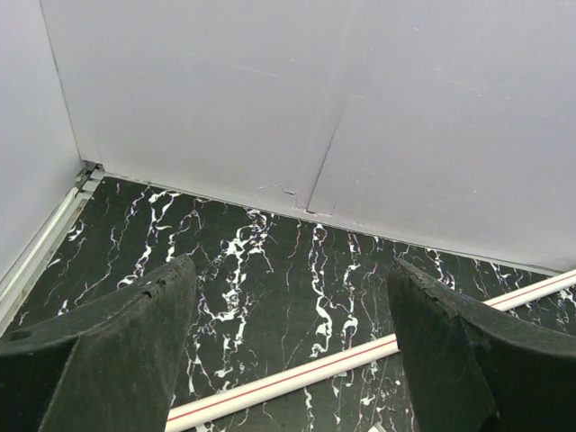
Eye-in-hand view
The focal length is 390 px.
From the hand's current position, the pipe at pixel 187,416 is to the left.
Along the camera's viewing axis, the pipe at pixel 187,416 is 42.3 cm out.
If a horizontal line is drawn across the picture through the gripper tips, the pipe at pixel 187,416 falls below it.
